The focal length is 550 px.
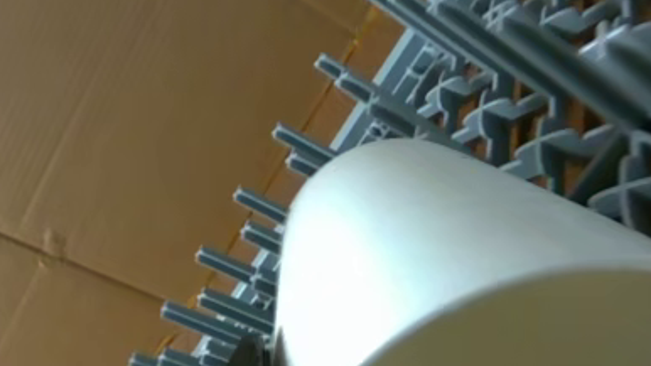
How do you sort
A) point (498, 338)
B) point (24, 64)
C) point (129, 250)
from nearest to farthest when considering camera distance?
point (498, 338), point (24, 64), point (129, 250)

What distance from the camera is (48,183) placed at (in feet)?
1.875

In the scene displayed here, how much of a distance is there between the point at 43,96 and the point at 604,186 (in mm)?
515

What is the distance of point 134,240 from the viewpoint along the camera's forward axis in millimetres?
618

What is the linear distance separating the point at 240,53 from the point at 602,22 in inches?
14.64

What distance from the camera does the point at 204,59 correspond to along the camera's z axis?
1.847ft

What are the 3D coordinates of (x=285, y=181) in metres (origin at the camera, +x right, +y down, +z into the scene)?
(-0.045, -0.002, 0.601)

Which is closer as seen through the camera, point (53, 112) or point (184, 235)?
point (53, 112)

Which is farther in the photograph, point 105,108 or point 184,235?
point 184,235

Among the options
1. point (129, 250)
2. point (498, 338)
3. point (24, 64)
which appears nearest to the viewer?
point (498, 338)

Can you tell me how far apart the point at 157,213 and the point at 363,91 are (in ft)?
1.200

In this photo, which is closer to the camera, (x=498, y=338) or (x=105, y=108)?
(x=498, y=338)

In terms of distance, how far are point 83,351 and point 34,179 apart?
233mm

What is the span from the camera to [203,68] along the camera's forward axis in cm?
56.5

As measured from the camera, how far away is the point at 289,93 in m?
0.596

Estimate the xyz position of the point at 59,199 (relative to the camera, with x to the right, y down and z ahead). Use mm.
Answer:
(-295, 19, 582)

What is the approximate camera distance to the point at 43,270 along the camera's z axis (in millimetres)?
608

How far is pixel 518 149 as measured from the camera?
0.906 ft

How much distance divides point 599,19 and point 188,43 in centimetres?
39.3

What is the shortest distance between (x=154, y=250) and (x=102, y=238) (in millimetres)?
61

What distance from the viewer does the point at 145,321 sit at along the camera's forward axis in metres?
0.662

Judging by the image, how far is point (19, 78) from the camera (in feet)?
1.727

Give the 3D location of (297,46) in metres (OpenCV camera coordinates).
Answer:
(-0.031, -0.145, 0.580)
